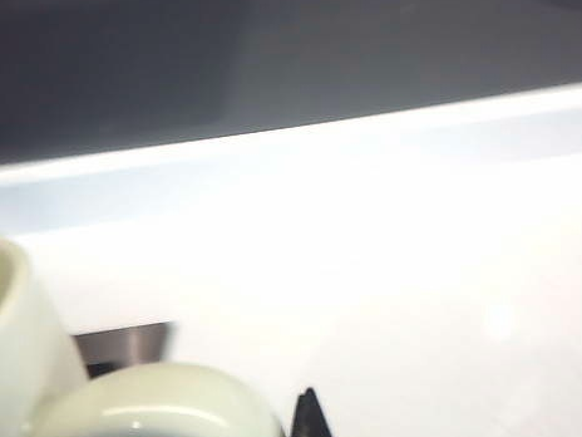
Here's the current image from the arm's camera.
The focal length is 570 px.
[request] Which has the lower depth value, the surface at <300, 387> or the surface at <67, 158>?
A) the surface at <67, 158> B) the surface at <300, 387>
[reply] B)
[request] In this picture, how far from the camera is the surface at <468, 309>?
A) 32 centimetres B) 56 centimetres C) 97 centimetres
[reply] A)
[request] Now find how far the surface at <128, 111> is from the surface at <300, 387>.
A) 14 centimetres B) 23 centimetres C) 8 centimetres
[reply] B)
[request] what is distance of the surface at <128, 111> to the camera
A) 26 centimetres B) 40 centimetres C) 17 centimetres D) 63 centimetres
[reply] B)
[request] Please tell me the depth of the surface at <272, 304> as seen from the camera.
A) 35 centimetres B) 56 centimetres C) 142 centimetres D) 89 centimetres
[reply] A)
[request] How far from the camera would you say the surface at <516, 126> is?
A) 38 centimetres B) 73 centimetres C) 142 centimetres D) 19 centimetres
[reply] A)
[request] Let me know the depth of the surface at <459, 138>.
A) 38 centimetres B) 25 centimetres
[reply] A)
